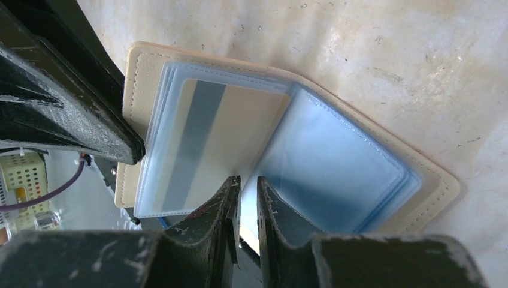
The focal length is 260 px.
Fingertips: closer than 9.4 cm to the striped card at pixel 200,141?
Yes.
